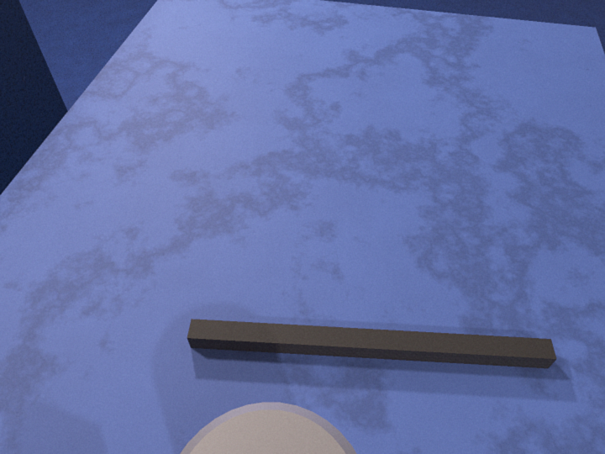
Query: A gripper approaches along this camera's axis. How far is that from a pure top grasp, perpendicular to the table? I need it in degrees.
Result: 40 deg
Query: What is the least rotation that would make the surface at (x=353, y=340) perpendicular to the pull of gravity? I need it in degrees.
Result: 0 deg
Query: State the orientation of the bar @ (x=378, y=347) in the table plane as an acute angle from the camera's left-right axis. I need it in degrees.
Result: 3 deg
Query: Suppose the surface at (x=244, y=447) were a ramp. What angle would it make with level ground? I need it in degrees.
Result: 0 deg
